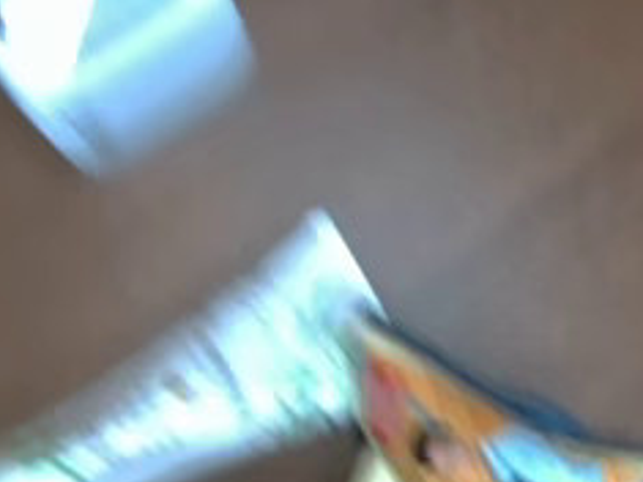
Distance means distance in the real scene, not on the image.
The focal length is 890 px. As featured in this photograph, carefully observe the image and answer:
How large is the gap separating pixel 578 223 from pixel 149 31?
199 millimetres

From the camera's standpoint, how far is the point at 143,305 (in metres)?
0.386

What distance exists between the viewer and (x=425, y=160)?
1.297 feet

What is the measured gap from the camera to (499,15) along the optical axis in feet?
1.335

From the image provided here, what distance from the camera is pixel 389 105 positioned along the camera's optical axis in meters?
0.400

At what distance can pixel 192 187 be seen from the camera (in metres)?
0.395

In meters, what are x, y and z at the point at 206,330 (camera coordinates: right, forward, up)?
(-0.045, 0.355, -0.035)

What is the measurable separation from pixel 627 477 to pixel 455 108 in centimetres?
17.8

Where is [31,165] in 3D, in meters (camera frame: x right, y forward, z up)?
(-0.127, 0.398, 0.033)

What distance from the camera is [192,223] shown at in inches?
15.44

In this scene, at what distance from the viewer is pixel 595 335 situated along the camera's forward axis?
1.248 feet

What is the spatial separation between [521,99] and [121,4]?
17.8cm

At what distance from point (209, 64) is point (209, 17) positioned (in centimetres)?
2.9

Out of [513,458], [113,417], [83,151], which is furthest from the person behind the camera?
[83,151]

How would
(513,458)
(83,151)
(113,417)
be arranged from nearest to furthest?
(513,458) < (113,417) < (83,151)

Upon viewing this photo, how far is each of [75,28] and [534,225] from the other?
20.6cm

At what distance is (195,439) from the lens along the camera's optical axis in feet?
1.096

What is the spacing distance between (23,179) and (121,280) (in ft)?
0.208

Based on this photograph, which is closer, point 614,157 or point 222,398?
point 222,398

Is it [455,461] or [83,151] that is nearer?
[455,461]

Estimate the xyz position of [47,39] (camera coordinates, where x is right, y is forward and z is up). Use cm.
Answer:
(-10.1, 33.6, 7.5)

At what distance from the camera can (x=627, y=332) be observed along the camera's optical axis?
0.380 metres

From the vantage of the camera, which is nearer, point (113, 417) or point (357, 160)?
point (113, 417)
